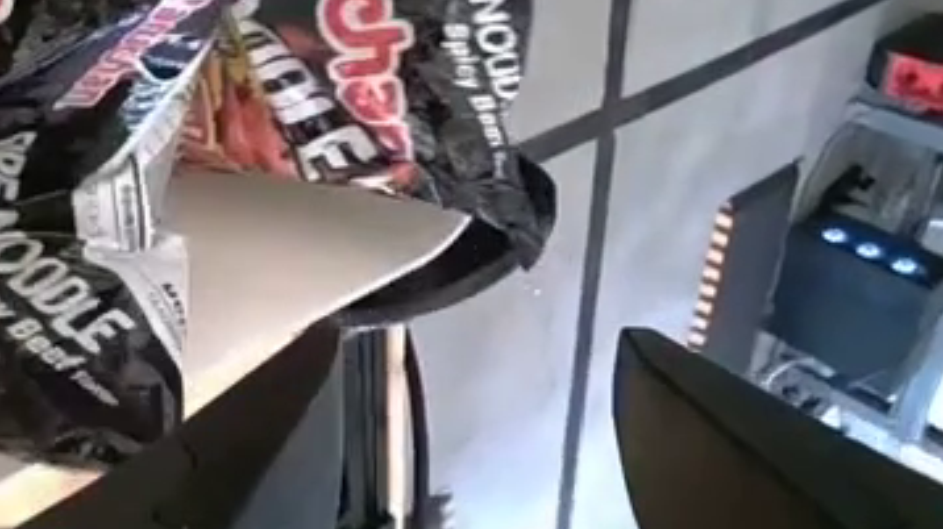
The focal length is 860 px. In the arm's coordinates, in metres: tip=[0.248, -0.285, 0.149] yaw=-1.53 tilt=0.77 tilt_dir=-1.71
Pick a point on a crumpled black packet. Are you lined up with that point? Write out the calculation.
Crumpled black packet: pixel (185, 88)
Where the gripper would land, going straight down: (178, 182)
Error right in the image ≈ 0.001 m
Error up in the image ≈ 0.020 m
Image right, in the arm's axes = (cos(yaw), sin(yaw)) = (cos(-1.53), sin(-1.53)) = (0.041, -0.999)
Image up, in the arm's axes = (-sin(yaw), cos(yaw)) = (0.999, 0.041)
Move = error right × image right + error up × image up = 0.001 × (0.041, -0.999) + 0.020 × (0.999, 0.041) = (0.020, 0.000) m
New position = tip + move = (0.248, -0.285) + (0.020, 0.000) = (0.268, -0.285) m
Length of the move = √(0.020² + 0.000²) = 0.02000 m
Lined up (within 0.02 m)? 0.02000 ≥ 0.02, so no
